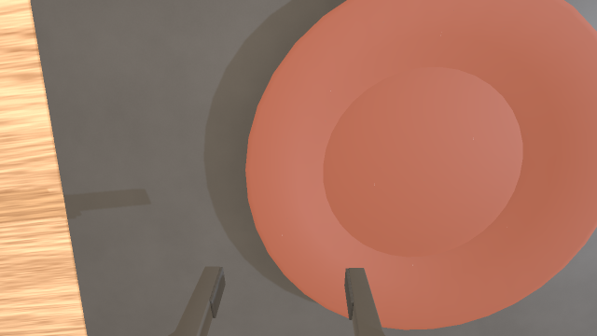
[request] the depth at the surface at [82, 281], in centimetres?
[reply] Looks like 26.1cm.
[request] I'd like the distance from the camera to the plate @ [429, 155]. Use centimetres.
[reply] The camera is 22.5cm from the plate @ [429, 155].
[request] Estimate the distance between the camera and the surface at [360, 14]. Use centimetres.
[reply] 18.4cm or so.
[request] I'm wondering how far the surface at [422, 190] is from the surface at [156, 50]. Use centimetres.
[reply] My estimate is 20.5cm.
